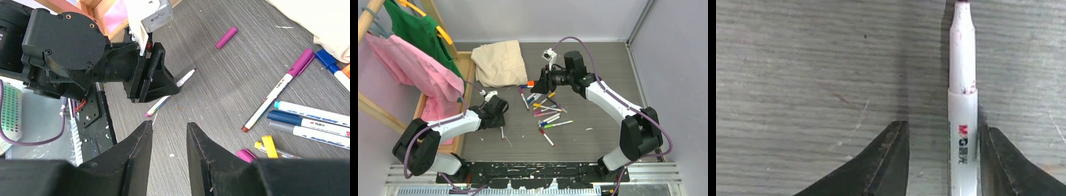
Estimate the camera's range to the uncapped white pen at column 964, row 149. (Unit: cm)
15.0 centimetres
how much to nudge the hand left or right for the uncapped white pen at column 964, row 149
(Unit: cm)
right: 0.8 centimetres
